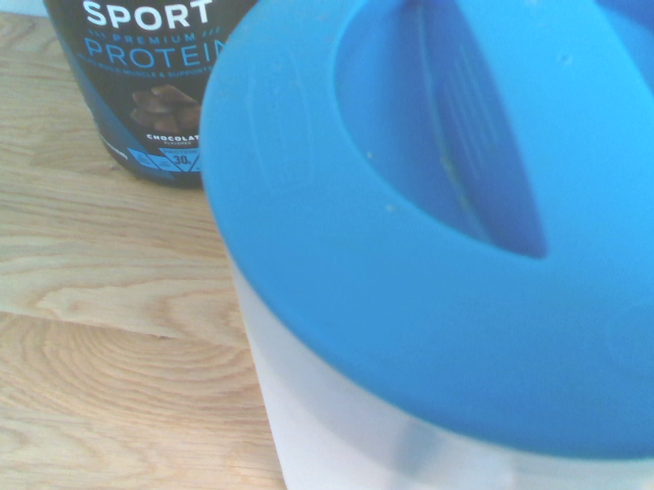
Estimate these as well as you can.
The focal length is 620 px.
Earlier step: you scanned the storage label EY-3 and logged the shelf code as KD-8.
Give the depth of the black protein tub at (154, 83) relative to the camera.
30.4 centimeters
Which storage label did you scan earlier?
You scanned storage label EY-3.
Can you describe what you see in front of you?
A whitish container with a blue lid stands close up on a wood-grain surface, with a dark tub of chocolate sport protein behind it.
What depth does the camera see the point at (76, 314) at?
34.3 centimeters
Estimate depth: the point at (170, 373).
32.9 centimeters
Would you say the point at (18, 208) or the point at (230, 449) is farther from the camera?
the point at (18, 208)
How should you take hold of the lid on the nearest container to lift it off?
Grip the ridge between its recesses.
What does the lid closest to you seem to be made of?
It seems to be made of plastic.
